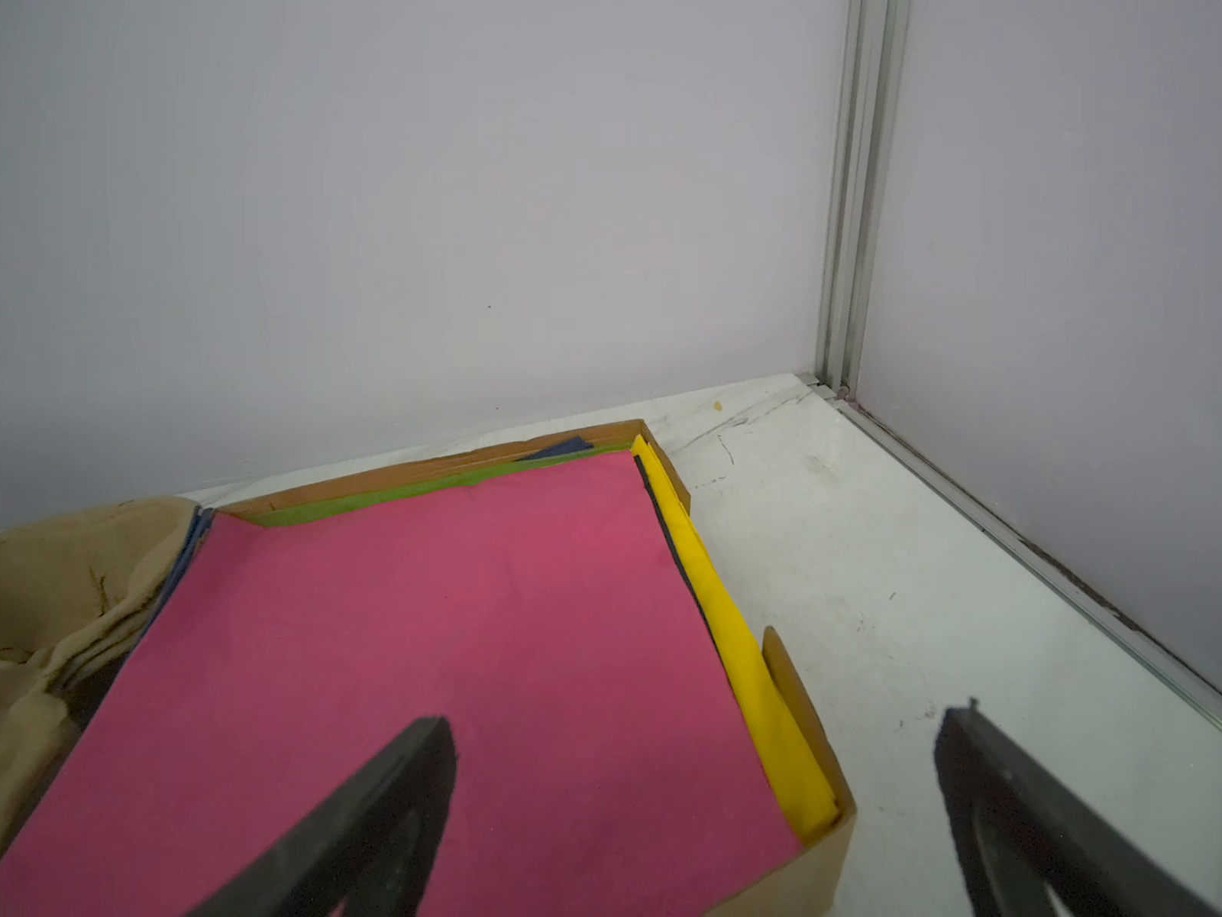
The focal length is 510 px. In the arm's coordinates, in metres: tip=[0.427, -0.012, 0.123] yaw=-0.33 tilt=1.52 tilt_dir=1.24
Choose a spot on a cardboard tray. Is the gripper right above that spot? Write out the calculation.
Cardboard tray: at (797, 889)
Where the gripper would land: (701, 898)
Error right in the image ≈ 0.025 m
Error up in the image ≈ 0.007 m
Image right, in the arm's axes = (cos(yaw), sin(yaw)) = (cos(-0.33), sin(-0.33)) = (0.946, -0.324)
Image up, in the arm's axes = (-sin(yaw), cos(yaw)) = (0.324, 0.946)
Move = error right · image right + error up · image up = 0.025 · (0.946, -0.324) + 0.007 · (0.324, 0.946) = (0.026, -0.001) m
Target = tip + move = (0.427, -0.012) + (0.026, -0.001) = (0.453, -0.013) m
Distance to move = √(0.026² + (-0.001)²) = 0.026 m
Lined up (within 0.02 m)? 0.026 ≥ 0.02, so no
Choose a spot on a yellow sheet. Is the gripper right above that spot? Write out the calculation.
Yellow sheet: at (792, 769)
Where the gripper would land: (701, 898)
Error right in the image ≈ 0.027 m
Error up in the image ≈ 0.029 m
Image right, in the arm's axes = (cos(yaw), sin(yaw)) = (cos(-0.33), sin(-0.33)) = (0.946, -0.324)
Image up, in the arm's axes = (-sin(yaw), cos(yaw)) = (0.324, 0.946)
Move = error right · image right + error up · image up = 0.027 · (0.946, -0.324) + 0.029 · (0.324, 0.946) = (0.035, 0.019) m
Target = tip + move = (0.427, -0.012) + (0.035, 0.019) = (0.462, 0.007) m
Distance to move = √(0.035² + 0.019²) = 0.040 m
Lined up (within 0.02 m)? 0.040 ≥ 0.02, so no
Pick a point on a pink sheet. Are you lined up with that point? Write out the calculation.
Pink sheet: at (496, 606)
Where the gripper would land: (701, 898)
Error right in the image ≈ -0.076 m
Error up in the image ≈ 0.084 m
Image right, in the arm's axes = (cos(yaw), sin(yaw)) = (cos(-0.33), sin(-0.33)) = (0.946, -0.324)
Image up, in the arm's axes = (-sin(yaw), cos(yaw)) = (0.324, 0.946)
Move = error right · image right + error up · image up = -0.076 · (0.946, -0.324) + 0.084 · (0.324, 0.946) = (-0.045, 0.104) m
Target = tip + move = (0.427, -0.012) + (-0.045, 0.104) = (0.382, 0.092) m
Distance to move = √((-0.045)² + 0.104²) = 0.113 m
Lined up (within 0.02 m)? 0.113 ≥ 0.02, so no
